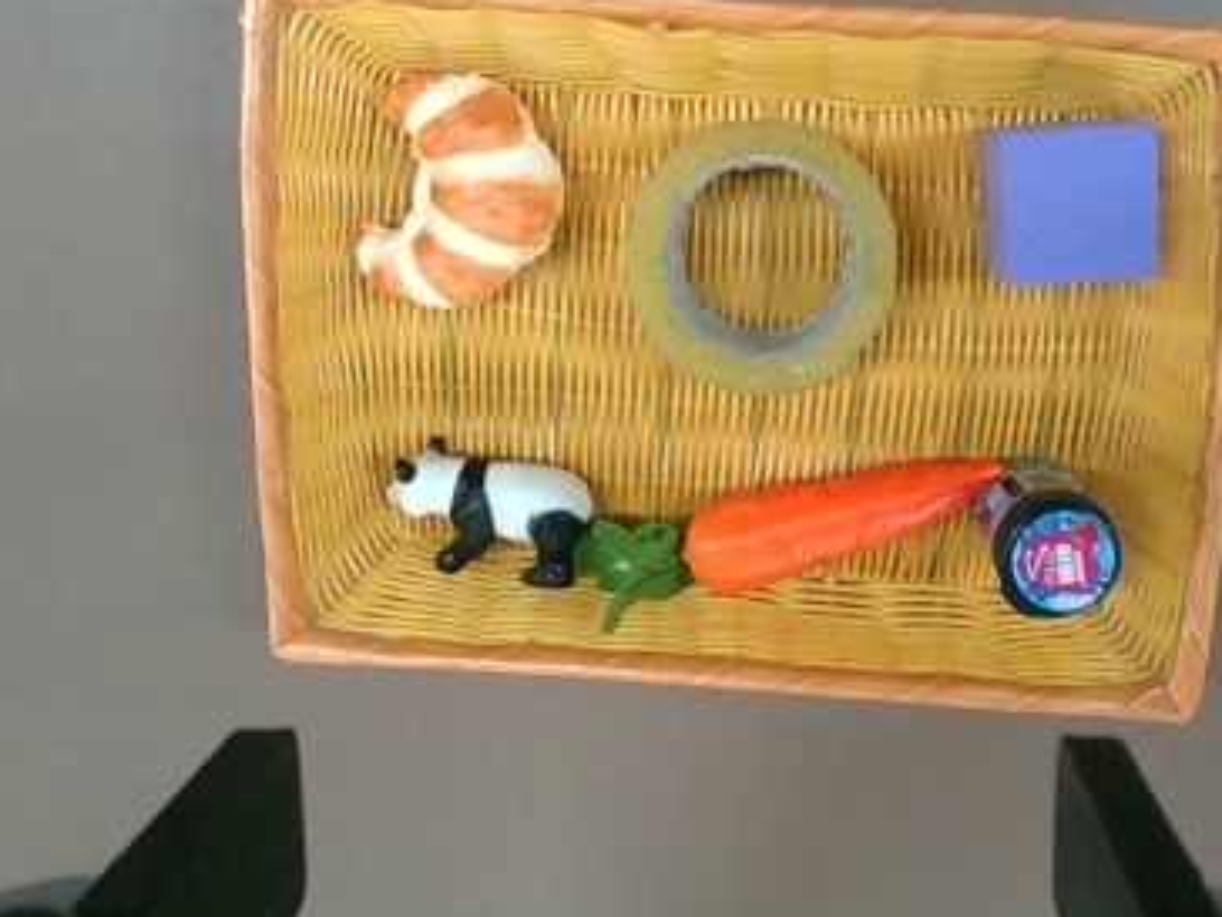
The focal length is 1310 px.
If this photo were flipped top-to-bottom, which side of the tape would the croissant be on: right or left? Left
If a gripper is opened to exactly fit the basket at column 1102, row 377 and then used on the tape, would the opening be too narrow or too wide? Too wide
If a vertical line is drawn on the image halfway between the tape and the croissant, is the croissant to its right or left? Left
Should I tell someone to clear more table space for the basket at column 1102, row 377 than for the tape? Yes
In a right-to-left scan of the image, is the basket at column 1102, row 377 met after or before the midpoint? Before
